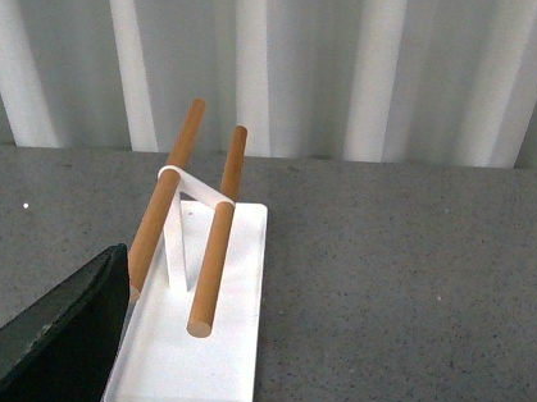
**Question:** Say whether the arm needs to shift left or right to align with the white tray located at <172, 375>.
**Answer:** left

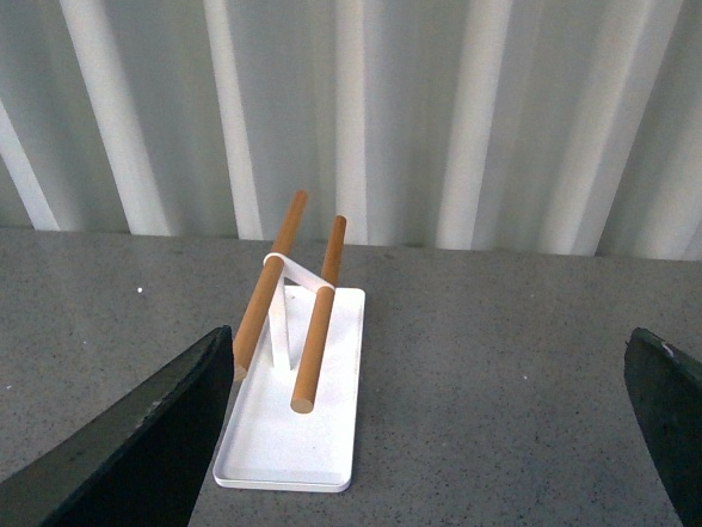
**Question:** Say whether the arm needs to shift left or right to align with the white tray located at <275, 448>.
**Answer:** left

